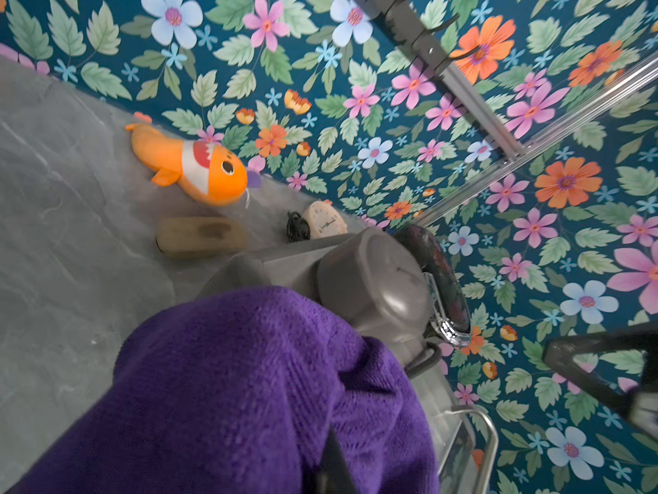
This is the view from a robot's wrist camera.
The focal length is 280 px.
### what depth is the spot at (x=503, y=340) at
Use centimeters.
Approximately 77.9 cm.

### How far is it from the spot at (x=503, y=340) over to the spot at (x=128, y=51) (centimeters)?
roughly 101.9 cm

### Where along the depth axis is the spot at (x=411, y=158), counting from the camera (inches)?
Approximately 30.8 in.

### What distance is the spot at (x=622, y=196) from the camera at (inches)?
It's about 26.9 in away.

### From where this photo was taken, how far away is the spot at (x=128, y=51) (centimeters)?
42.9 cm, roughly.

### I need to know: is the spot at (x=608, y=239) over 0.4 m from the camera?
Yes.

